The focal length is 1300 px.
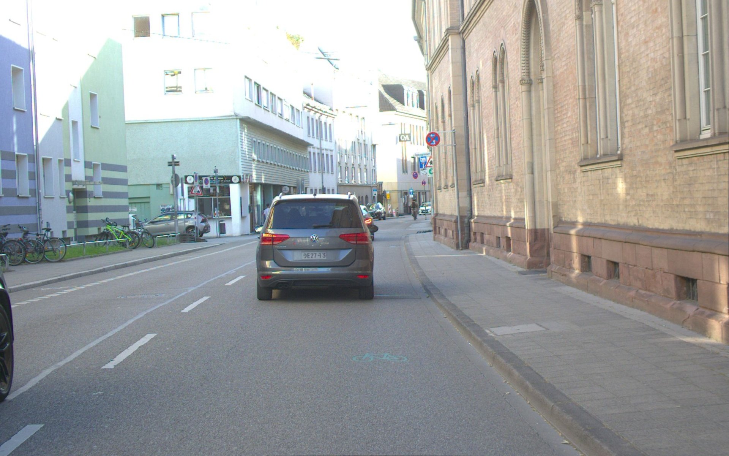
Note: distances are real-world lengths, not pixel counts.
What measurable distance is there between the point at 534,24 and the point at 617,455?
17018 mm

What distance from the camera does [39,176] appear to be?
42047 millimetres

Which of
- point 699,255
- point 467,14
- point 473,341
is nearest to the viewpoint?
point 699,255

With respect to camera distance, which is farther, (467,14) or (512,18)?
(467,14)

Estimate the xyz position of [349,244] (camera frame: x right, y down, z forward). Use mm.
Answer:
(-176, 293, 18616)

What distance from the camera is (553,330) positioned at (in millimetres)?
13598

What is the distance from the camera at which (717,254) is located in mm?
11668

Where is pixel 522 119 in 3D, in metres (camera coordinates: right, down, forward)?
(3.24, -2.09, 26.32)

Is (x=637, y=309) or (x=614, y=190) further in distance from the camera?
(x=614, y=190)

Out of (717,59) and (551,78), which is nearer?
(717,59)

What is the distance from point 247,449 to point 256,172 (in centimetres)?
6252

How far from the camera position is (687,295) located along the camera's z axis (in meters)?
13.0

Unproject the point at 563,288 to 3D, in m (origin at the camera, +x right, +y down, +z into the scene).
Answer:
(2.97, 0.95, 19.15)

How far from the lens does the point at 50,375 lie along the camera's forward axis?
38.0ft

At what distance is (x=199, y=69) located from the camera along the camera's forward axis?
2757 inches

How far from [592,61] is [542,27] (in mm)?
5076

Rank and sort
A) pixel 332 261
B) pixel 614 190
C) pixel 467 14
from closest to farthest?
pixel 614 190 → pixel 332 261 → pixel 467 14

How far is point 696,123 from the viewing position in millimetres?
12887

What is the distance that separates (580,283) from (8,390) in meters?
10.8

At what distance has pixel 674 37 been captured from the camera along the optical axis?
44.0 ft

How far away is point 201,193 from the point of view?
70.3 m

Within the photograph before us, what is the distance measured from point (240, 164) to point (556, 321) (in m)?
56.3

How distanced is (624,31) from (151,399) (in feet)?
30.3
